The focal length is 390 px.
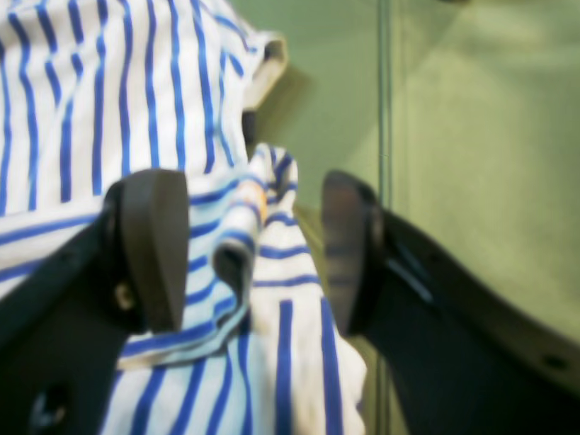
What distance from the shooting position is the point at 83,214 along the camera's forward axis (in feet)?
0.584

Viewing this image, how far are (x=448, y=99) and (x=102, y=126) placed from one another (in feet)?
0.721

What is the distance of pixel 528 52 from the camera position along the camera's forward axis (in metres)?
0.275

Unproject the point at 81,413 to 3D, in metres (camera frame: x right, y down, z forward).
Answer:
(-0.041, 0.039, 0.072)

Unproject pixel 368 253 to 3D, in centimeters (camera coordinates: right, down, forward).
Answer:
(1.7, 0.8, 8.8)

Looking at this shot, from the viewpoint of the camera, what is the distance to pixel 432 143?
24.4cm

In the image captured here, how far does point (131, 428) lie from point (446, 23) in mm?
319

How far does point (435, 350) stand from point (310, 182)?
0.163 meters

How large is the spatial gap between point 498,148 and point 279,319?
17.3 cm

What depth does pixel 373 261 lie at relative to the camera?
0.087 m

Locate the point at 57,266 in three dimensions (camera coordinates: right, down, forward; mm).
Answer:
(-48, 10, 75)

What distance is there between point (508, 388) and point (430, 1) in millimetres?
315

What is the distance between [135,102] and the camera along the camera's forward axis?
244mm

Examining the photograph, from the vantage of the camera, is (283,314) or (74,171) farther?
(74,171)

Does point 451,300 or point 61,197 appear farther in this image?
point 61,197

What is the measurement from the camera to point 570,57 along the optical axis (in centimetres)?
26.8

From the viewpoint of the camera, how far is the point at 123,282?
0.283ft

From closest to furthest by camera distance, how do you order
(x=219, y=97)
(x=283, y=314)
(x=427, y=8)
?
1. (x=283, y=314)
2. (x=219, y=97)
3. (x=427, y=8)

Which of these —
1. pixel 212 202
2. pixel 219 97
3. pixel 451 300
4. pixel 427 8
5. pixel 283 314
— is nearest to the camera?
pixel 451 300

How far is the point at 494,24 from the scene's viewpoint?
28.9cm

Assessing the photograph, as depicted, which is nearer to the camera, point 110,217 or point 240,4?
point 110,217

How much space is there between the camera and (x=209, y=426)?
0.151 metres

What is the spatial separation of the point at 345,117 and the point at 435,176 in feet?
0.217
